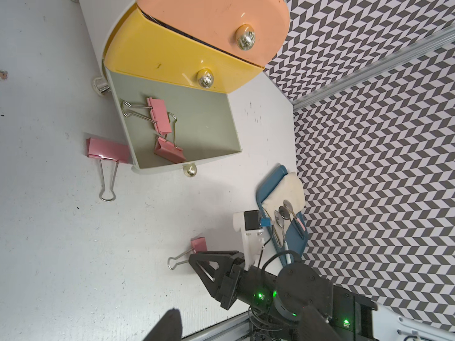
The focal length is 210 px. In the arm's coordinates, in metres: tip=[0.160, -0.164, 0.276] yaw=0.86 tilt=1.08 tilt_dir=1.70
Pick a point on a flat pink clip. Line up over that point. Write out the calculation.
Flat pink clip: pixel (160, 115)
Where the gripper would land: (230, 312)
Gap right in the image ≈ 0.084 m (measured in the arm's xy plane; from this camera angle, the point appears left of the landing spot)
Gap up in the image ≈ 0.235 m
Image right, in the arm's axes = (cos(yaw), sin(yaw)) = (cos(0.86), sin(0.86)) = (0.652, 0.758)
Image up, in the arm's axes = (-sin(yaw), cos(yaw)) = (-0.758, 0.652)
Move = gap right × image right + gap up × image up = 0.084 × (0.652, 0.758) + 0.235 × (-0.758, 0.652) = (-0.123, 0.217) m
Goal = tip + move = (0.160, -0.164) + (-0.123, 0.217) = (0.037, 0.053) m
Length of the move = √((-0.123)² + 0.217²) = 0.249 m
Lined up already (within 0.02 m)? 0.249 ≥ 0.02, so no
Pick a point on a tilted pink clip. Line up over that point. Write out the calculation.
Tilted pink clip: pixel (168, 149)
Where the gripper would land: (230, 312)
Gap right in the image ≈ 0.104 m (measured in the arm's xy plane; from this camera angle, the point appears left of the landing spot)
Gap up in the image ≈ 0.182 m
Image right, in the arm's axes = (cos(yaw), sin(yaw)) = (cos(0.86), sin(0.86)) = (0.652, 0.758)
Image up, in the arm's axes = (-sin(yaw), cos(yaw)) = (-0.758, 0.652)
Move = gap right × image right + gap up × image up = 0.104 × (0.652, 0.758) + 0.182 × (-0.758, 0.652) = (-0.070, 0.197) m
Goal = tip + move = (0.160, -0.164) + (-0.070, 0.197) = (0.090, 0.033) m
Length of the move = √((-0.070)² + 0.197²) = 0.209 m
Lined up already (within 0.02 m)? 0.209 ≥ 0.02, so no
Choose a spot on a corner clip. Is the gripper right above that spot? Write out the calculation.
Corner clip: pixel (108, 151)
Where the gripper would land: (230, 312)
Gap right in the image ≈ 0.022 m (measured in the arm's xy plane; from this camera angle, the point appears left of the landing spot)
Gap up in the image ≈ 0.158 m
Image right, in the arm's axes = (cos(yaw), sin(yaw)) = (cos(0.86), sin(0.86)) = (0.652, 0.758)
Image up, in the arm's axes = (-sin(yaw), cos(yaw)) = (-0.758, 0.652)
Move = gap right × image right + gap up × image up = 0.022 × (0.652, 0.758) + 0.158 × (-0.758, 0.652) = (-0.105, 0.120) m
Goal = tip + move = (0.160, -0.164) + (-0.105, 0.120) = (0.055, -0.044) m
Length of the move = √((-0.105)² + 0.120²) = 0.159 m
Lined up (within 0.02 m)? 0.159 ≥ 0.02, so no
